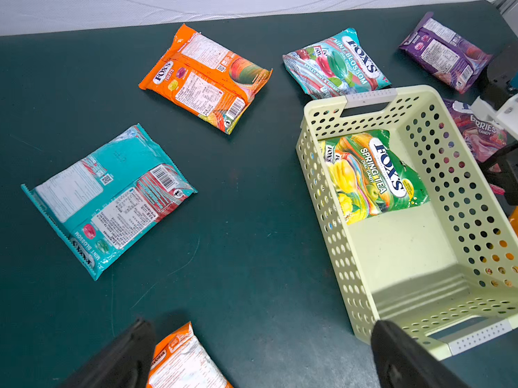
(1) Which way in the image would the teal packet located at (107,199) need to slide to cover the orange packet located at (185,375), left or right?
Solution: right
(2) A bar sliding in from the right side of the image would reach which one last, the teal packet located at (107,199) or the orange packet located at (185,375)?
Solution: the teal packet
